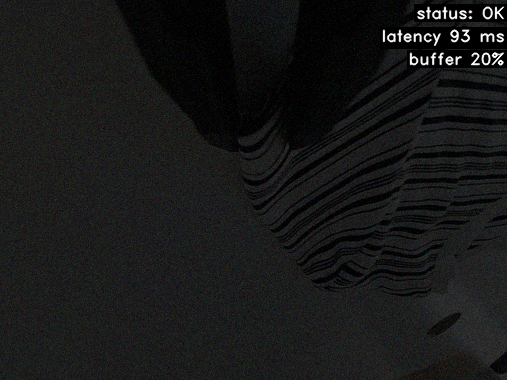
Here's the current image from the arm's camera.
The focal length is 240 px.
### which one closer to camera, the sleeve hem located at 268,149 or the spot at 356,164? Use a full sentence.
Out of the sleeve hem located at 268,149 and the spot at 356,164, closest to the camera is the sleeve hem located at 268,149.

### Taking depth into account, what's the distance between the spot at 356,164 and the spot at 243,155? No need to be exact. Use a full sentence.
A string stretched from the spot at 356,164 to the spot at 243,155 would measure 3 inches.

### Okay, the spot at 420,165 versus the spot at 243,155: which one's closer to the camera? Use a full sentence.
Of the two, the spot at 420,165 and the spot at 243,155, the one nearest the camera is the spot at 243,155.

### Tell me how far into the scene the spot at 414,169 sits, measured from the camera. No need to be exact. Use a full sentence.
Measured from the camera, the spot at 414,169 is 6 inches away.

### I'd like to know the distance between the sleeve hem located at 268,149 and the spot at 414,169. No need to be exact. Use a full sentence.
The actual distance between the sleeve hem located at 268,149 and the spot at 414,169 is close to 4 inches.

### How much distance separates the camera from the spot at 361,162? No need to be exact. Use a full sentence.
The depth at the spot at 361,162 is 5 inches.

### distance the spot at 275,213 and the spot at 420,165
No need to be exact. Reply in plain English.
Straight-line distance, the spot at 275,213 to the spot at 420,165: 3 inches.

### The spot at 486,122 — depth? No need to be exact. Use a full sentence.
The depth of the spot at 486,122 is 5 inches.

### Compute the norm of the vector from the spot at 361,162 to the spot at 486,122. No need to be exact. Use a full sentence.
distance from the spot at 361,162 to the spot at 486,122 is roughly 3 inches

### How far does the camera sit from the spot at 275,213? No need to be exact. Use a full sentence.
From the lens, the spot at 275,213 is about 5 inches away.

